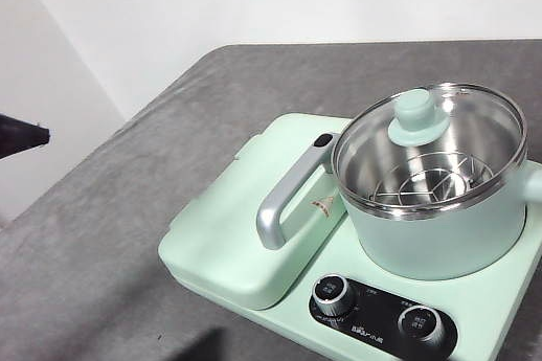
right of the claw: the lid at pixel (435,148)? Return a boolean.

true

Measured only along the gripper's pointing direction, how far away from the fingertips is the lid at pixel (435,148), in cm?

around 29 centimetres

